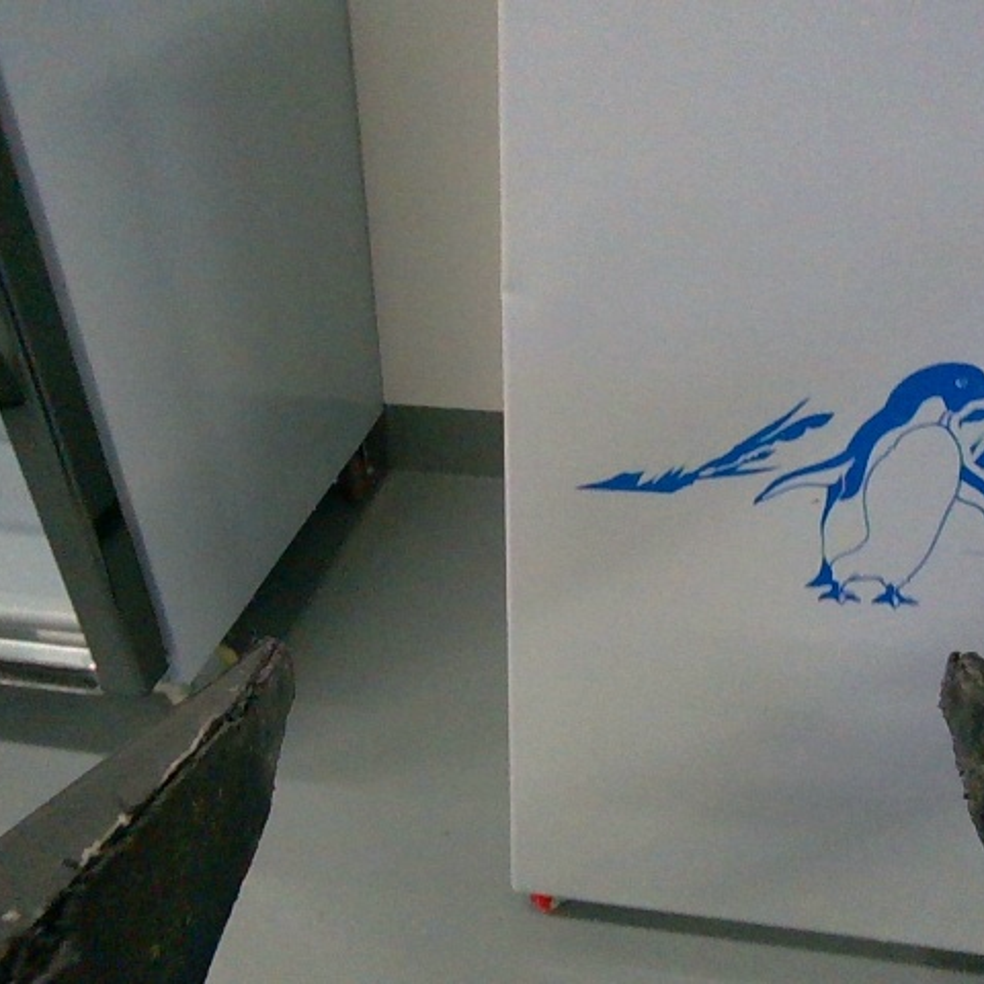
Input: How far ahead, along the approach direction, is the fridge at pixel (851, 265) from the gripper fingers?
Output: 21.6 centimeters
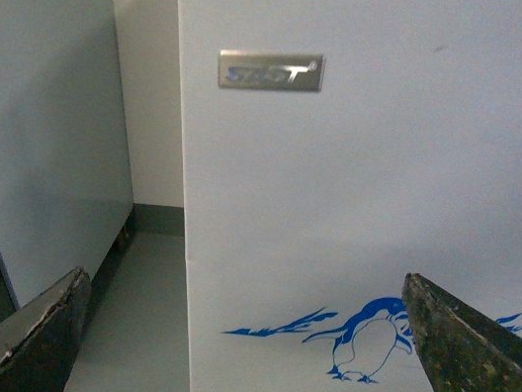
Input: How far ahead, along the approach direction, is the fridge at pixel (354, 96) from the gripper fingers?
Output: 19.6 centimeters
